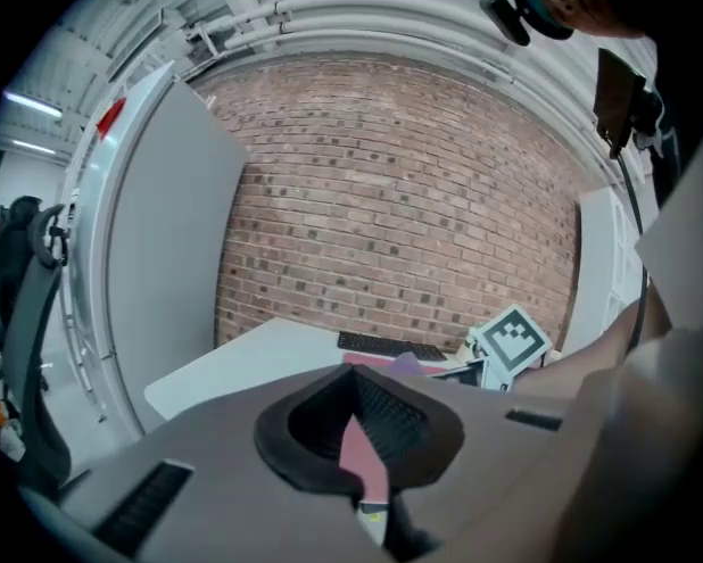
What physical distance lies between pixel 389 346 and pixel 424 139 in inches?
38.85

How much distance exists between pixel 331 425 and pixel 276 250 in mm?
771

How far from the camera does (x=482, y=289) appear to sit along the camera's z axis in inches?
28.10

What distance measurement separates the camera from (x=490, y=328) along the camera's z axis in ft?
0.508

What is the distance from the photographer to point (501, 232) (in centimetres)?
68.6

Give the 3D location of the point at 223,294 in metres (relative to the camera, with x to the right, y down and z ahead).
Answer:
(-0.661, 0.063, 0.766)

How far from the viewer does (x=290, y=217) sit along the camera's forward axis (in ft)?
2.384

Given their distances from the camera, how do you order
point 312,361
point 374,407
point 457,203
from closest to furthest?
point 374,407, point 312,361, point 457,203

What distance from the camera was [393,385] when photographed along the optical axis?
0.077 metres

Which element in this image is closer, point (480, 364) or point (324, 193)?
point (480, 364)

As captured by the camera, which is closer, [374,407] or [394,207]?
[374,407]

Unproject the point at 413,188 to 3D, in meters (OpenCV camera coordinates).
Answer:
(0.278, -0.421, 0.692)

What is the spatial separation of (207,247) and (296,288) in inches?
16.82

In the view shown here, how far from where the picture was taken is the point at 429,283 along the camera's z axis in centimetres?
72.3

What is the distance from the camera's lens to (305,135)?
69.1 centimetres

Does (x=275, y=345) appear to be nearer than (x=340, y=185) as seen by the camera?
Yes

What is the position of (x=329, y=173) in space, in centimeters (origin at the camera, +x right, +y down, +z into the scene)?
(-10.1, -49.3, 70.4)

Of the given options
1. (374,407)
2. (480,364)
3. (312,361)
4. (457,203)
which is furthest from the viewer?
(457,203)

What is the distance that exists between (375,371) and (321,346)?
0.535 metres

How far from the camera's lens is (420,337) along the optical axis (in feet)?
2.435

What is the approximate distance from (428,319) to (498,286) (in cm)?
42.0

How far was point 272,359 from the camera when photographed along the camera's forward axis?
435mm

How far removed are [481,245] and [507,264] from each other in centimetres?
19.8
